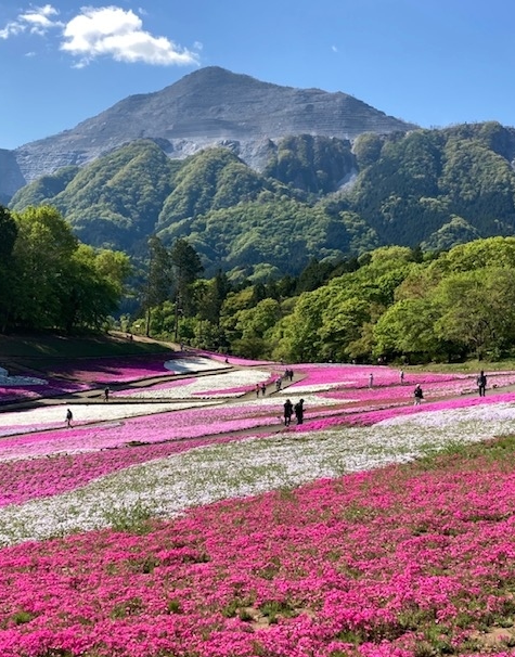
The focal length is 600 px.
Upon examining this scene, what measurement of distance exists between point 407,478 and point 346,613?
11.4 meters

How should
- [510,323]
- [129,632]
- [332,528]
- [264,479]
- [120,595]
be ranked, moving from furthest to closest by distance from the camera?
[510,323] > [264,479] > [332,528] > [120,595] > [129,632]

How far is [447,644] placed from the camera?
10.1 metres

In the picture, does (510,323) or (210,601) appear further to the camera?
(510,323)

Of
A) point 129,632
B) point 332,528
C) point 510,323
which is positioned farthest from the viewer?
point 510,323

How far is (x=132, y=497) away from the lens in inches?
945

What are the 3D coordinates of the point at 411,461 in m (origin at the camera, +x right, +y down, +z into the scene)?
(6.42, 5.54, 25.14)

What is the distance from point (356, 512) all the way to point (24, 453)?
25.0 metres

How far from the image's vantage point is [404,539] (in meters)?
15.4

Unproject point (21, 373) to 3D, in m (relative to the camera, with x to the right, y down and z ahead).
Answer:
(-28.38, 5.43, 72.85)

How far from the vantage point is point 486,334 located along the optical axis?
7253 cm

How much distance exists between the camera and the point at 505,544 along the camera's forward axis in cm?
1389

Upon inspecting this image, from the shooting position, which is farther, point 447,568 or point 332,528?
point 332,528

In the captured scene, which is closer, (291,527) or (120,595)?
(120,595)

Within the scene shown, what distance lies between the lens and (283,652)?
10.1 m

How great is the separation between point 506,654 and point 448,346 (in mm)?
72988

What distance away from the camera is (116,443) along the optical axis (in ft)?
121

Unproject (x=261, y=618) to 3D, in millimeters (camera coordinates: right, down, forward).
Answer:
(88, 5816, 12104)

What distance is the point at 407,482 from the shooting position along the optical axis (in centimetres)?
2120

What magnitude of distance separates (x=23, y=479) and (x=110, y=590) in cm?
1716

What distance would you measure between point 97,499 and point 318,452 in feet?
34.3

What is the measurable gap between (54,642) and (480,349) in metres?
68.8

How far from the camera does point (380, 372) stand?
68.6m
